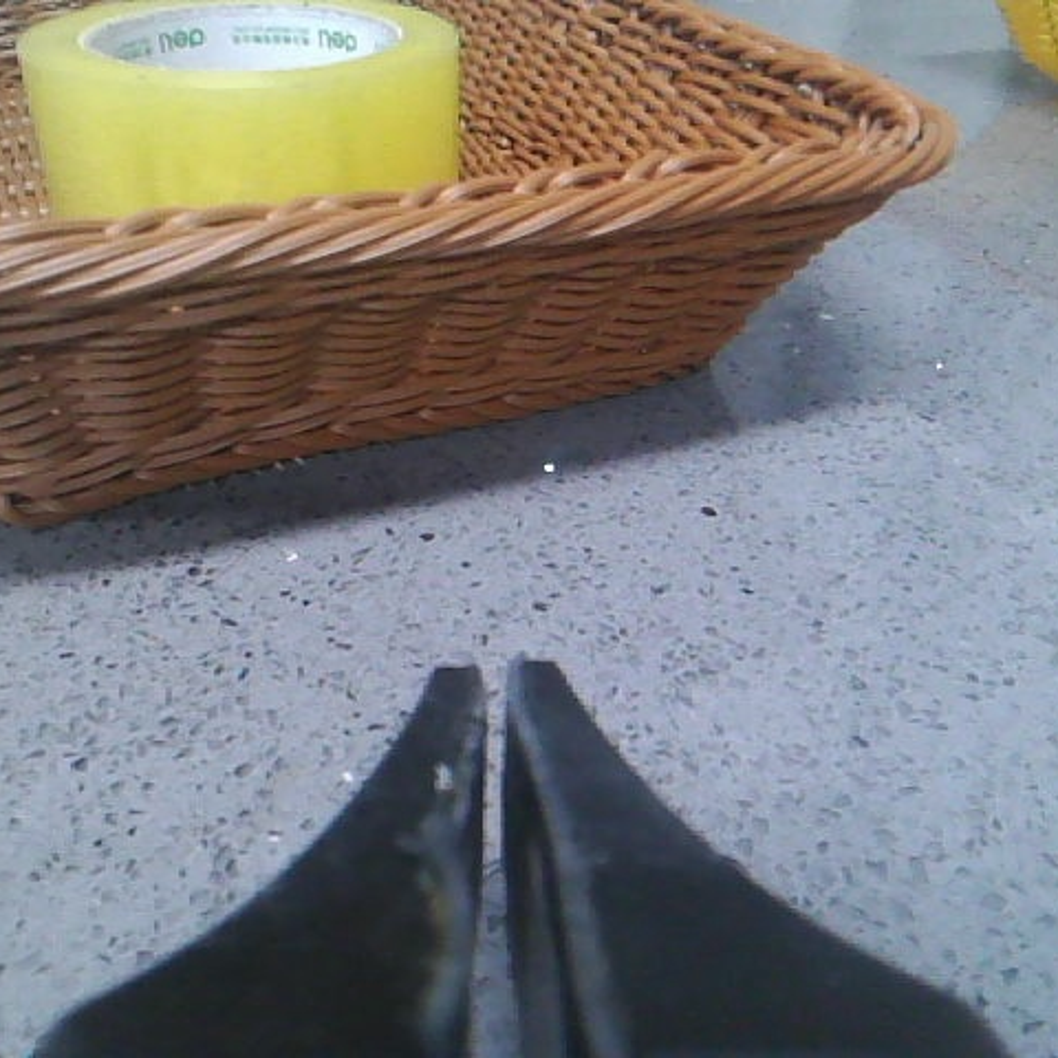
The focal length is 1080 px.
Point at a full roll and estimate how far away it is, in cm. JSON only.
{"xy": [243, 98], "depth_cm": 23.5}
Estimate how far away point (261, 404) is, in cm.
20.8
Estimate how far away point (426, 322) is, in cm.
20.5
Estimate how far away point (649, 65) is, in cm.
31.0
